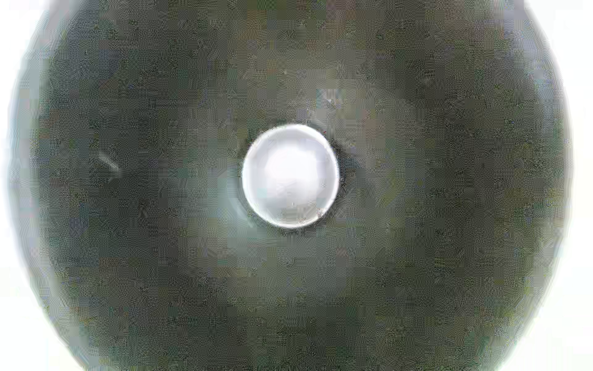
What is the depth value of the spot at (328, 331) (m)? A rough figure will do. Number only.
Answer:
0.08
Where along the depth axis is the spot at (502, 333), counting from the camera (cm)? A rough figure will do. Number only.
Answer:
4
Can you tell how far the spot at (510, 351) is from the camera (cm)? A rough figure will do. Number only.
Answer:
4
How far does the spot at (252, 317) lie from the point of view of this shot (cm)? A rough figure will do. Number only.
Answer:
8
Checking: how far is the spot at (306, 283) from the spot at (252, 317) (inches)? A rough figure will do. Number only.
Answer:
1
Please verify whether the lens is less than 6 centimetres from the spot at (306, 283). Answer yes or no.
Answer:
No.
